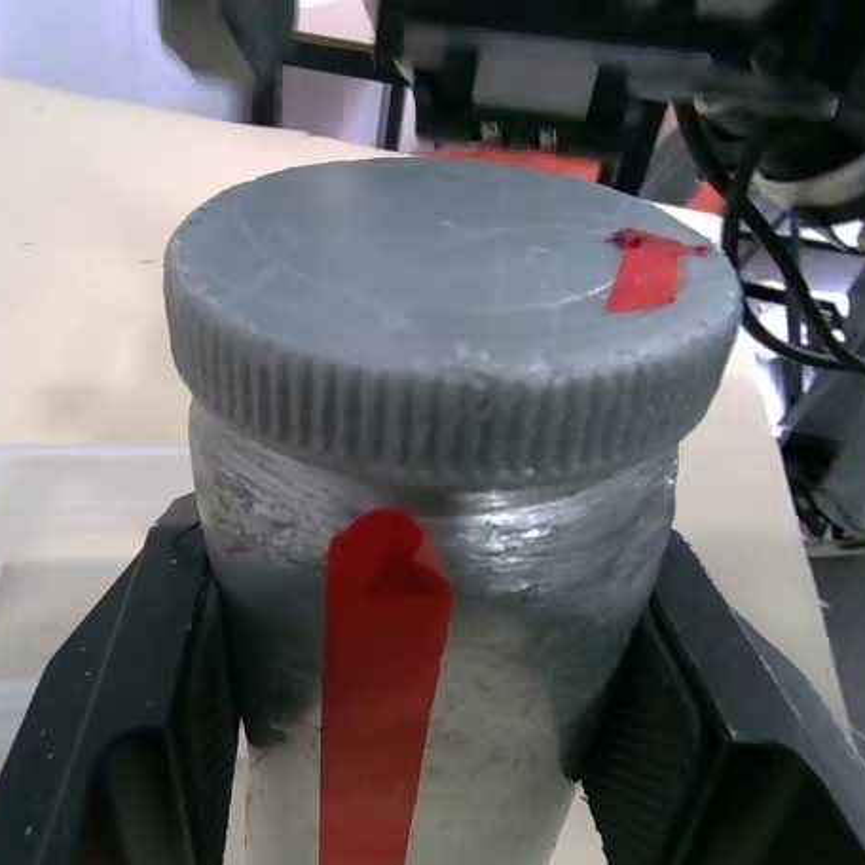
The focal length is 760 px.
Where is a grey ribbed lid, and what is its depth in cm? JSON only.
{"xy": [401, 321], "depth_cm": 5.5}
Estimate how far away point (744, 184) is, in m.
0.24
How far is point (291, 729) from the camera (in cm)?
7.3
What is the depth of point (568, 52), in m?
0.11
